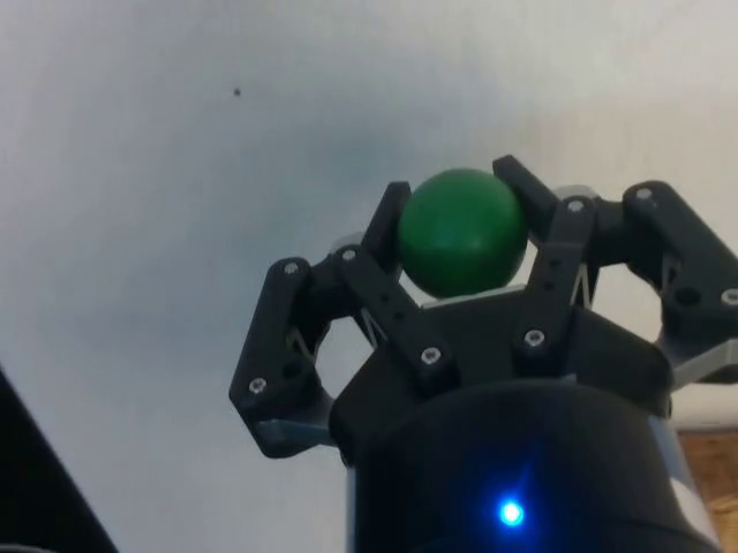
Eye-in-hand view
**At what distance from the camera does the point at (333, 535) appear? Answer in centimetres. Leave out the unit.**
53.5

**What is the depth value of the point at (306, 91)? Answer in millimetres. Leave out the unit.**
284

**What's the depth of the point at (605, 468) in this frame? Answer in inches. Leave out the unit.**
4.1

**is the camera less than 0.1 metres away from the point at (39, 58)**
No.

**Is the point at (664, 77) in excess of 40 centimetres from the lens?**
No.

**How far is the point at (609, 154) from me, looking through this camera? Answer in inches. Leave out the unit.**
11.8

